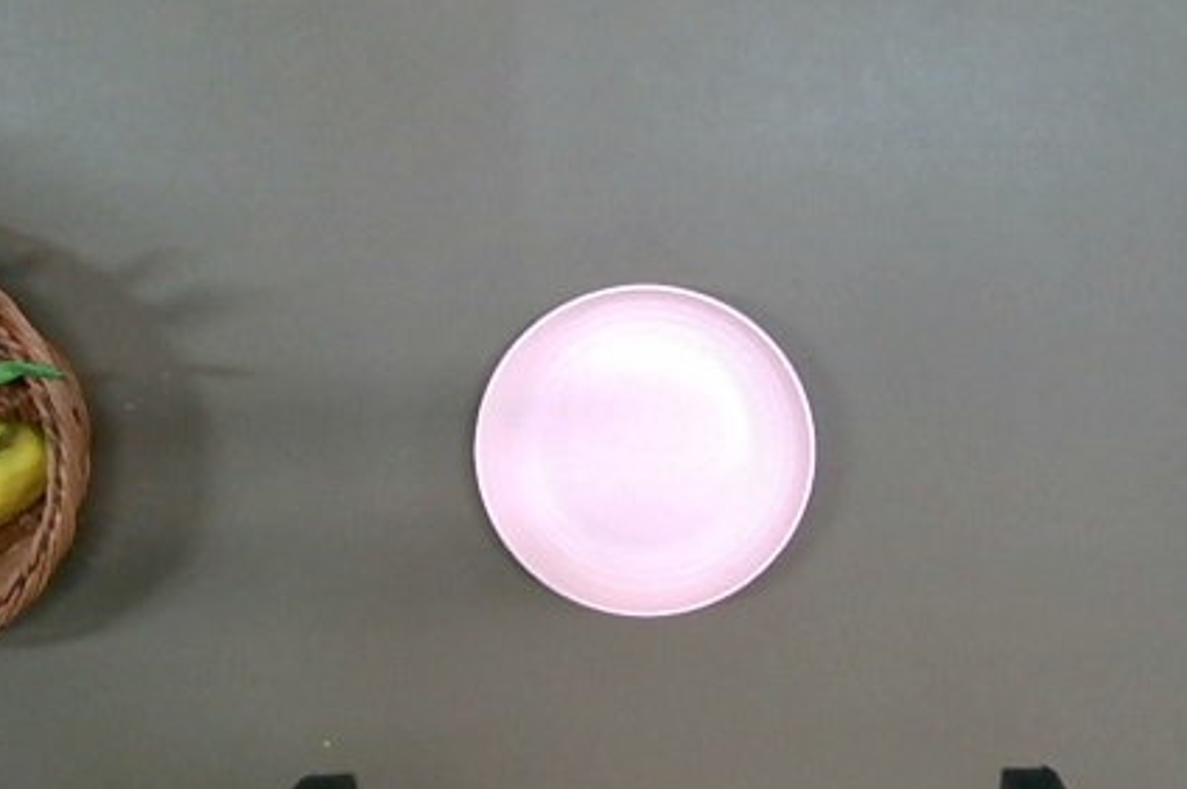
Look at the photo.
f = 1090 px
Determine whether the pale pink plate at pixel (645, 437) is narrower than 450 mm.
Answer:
yes
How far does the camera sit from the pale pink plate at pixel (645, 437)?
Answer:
646 mm
